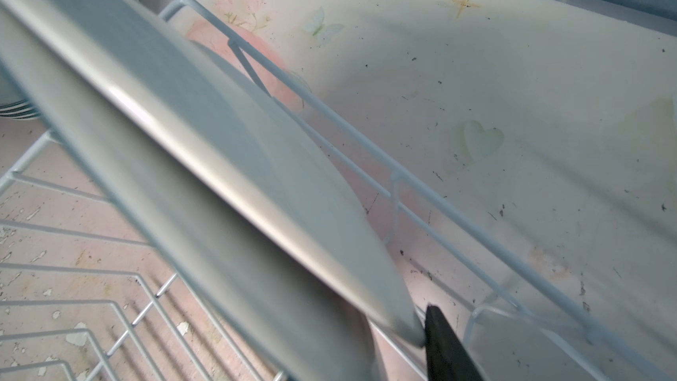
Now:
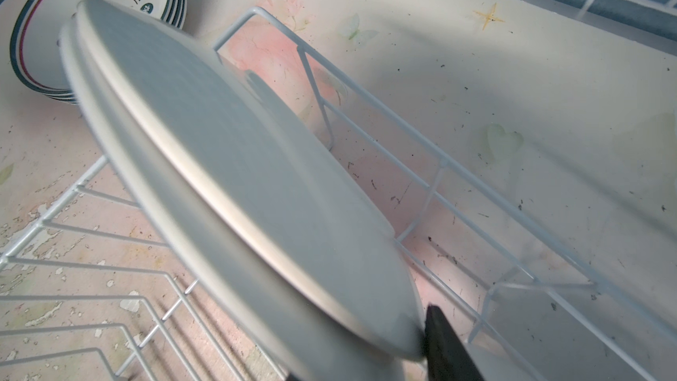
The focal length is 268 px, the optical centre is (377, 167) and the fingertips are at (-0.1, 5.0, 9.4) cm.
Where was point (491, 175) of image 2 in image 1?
[468, 177]
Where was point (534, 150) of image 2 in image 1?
[516, 147]
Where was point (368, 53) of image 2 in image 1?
[334, 49]
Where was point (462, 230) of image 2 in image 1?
[436, 245]
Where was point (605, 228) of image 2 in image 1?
[598, 234]
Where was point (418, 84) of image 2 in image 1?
[387, 80]
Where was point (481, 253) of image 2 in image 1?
[459, 268]
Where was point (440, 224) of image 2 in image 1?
[412, 236]
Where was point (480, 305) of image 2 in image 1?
[460, 327]
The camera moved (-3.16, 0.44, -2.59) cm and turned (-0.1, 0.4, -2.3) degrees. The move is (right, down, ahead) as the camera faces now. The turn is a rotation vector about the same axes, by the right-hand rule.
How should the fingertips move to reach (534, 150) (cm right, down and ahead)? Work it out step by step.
Same point in image 1: (516, 147)
Lens distortion: small
Without the rotation = (516, 147) rotated by (0.1, -0.4, 2.3) degrees = (514, 152)
Disparity in x = 514 - 534 = -20 px
Pixels from centre = 514 - 377 = 137 px
Depth = (focal length · move right - pixels from centre · move ahead) / disparity = (268 · (-3.16) - 137 · (-2.59)) / (-20) = (-846.88 - (-354.83)) / (-20) = -492.05 / (-20) = 24.6 cm
Right of the camera = (x - centre x) · depth / focal length = (534 - 377) · 24.6 / 268 = 14.4 cm
Down from the camera = (y - centre y) · depth / focal length = (150 - 167) · 24.6 / 268 = -1.6 cm
From the fingertips = (right, down, depth) - fingertips = (14.4, -1.6, 24.6) - (-0.1, 5.0, 9.4) = (14.5, -6.6, 15.2) cm
Would closing now pinch that exact spot? no
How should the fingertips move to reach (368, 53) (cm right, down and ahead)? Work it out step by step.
Same point in image 1: (334, 49)
Lens distortion: small
Without the rotation = (334, 49) rotated by (0.1, -0.4, 2.3) degrees = (337, 47)
Disparity in x = 337 - 368 = -31 px
Pixels from centre = 337 - 377 = -40 px
Depth = (focal length · move right - pixels from centre · move ahead) / disparity = (268 · (-3.16) - (-40) · (-2.59)) / (-31) = (-846.88 - 103.6) / (-31) = -950.48 / (-31) = 30.7 cm
Right of the camera ≈ -1.0 cm
Down from the camera ≈ -12.3 cm
From the fingertips = (right, down, depth) - fingertips = (-1.0, -12.3, 30.7) - (-0.1, 5.0, 9.4) = (-0.9, -17.3, 21.3) cm
Would closing now pinch that exact spot? no
